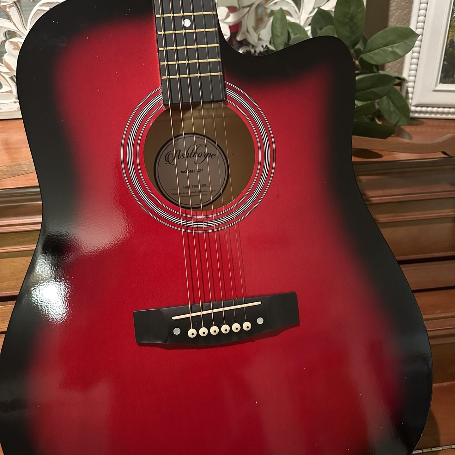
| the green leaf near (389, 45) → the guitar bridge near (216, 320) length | 365 millimetres |
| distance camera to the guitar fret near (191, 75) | 487 millimetres |
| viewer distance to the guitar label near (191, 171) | 528 millimetres |
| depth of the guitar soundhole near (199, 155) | 526 millimetres |
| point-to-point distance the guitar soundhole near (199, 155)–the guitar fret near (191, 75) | 76 millimetres |
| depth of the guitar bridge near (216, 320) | 497 millimetres |
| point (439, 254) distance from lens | 657 millimetres |
